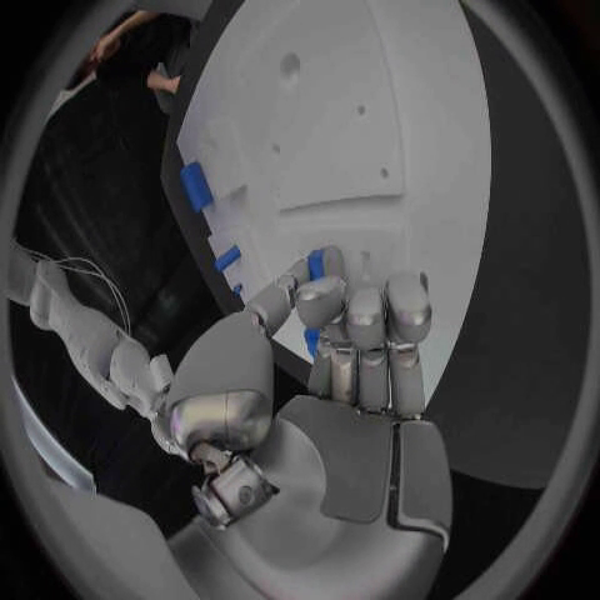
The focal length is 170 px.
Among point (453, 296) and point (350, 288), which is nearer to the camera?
point (453, 296)

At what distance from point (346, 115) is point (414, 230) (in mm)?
68

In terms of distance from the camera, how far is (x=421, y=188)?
74 millimetres

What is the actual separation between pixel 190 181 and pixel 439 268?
28.3 centimetres

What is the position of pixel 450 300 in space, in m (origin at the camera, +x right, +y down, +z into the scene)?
(0.102, 0.000, 0.090)

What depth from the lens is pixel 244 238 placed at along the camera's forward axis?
206mm

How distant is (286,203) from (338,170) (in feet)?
0.18

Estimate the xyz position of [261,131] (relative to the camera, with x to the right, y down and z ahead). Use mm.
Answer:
(-33, -111, 110)

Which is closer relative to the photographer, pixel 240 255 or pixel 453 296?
pixel 453 296

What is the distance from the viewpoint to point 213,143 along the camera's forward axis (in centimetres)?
14.5

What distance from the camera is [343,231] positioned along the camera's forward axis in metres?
0.12

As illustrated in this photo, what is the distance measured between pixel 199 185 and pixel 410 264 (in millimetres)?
255

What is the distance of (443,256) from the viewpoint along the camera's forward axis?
83mm

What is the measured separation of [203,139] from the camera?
0.15 m

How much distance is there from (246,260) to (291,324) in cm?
10.2

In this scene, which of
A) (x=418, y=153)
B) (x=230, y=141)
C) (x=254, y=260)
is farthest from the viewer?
(x=254, y=260)

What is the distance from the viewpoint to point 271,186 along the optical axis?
13.6 cm

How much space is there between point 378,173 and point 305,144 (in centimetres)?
5.2

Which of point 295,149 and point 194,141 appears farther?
point 194,141

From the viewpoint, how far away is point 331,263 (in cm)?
11.8

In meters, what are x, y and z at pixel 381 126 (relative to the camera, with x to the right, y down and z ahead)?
(0.042, -0.073, 0.065)

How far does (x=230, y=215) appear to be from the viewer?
0.21 meters

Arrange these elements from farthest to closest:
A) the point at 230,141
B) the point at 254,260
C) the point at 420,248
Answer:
the point at 254,260
the point at 230,141
the point at 420,248
